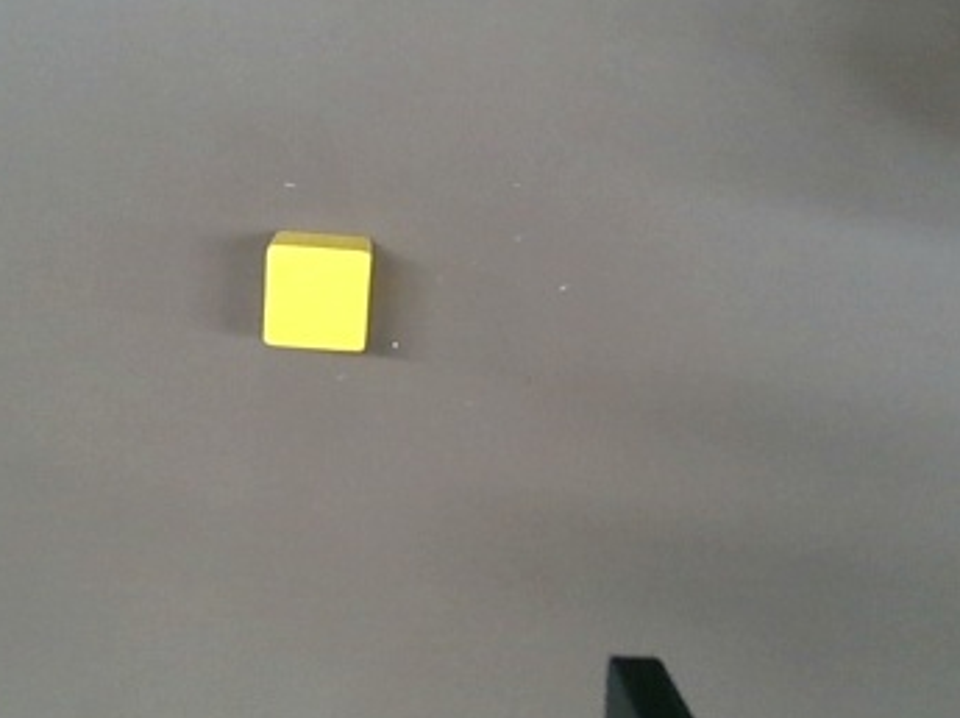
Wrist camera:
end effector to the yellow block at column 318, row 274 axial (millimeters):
358
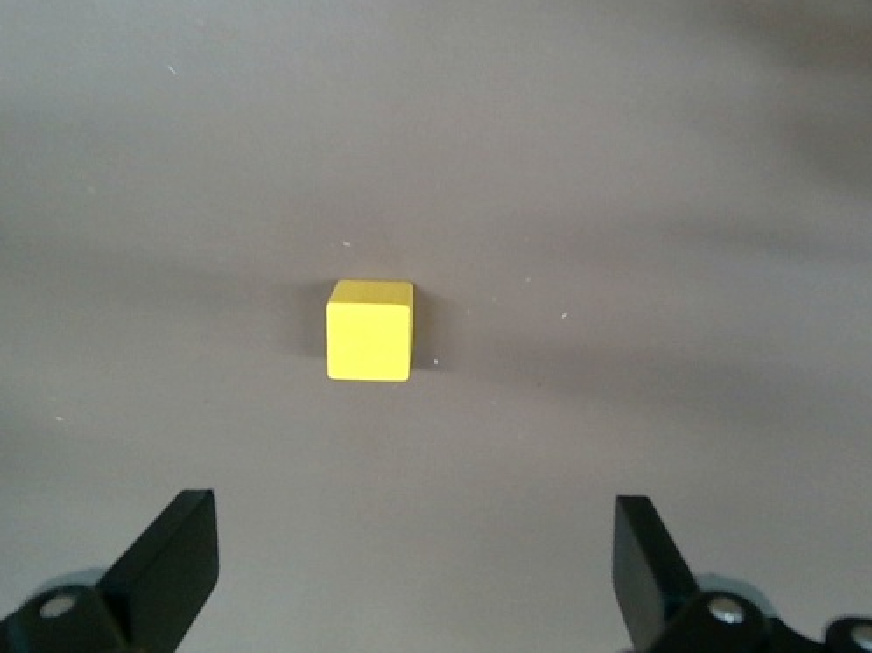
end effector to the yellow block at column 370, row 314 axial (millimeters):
244
